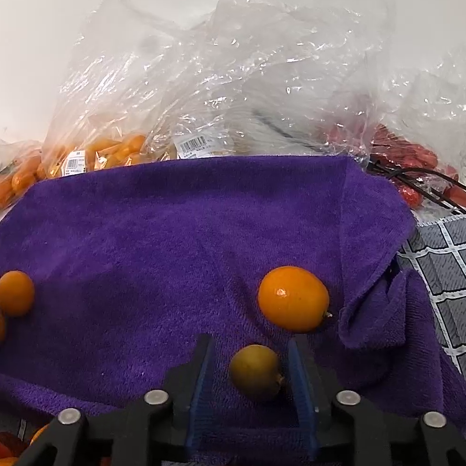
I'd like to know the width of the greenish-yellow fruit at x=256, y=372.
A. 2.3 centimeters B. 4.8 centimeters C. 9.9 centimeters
A. 2.3 centimeters
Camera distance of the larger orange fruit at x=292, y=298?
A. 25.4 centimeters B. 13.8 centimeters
B. 13.8 centimeters
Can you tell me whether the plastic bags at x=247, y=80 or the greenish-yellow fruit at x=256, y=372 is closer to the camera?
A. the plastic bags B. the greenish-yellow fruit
B. the greenish-yellow fruit
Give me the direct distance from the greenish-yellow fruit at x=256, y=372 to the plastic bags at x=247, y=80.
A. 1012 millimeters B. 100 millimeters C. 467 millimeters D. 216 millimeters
D. 216 millimeters
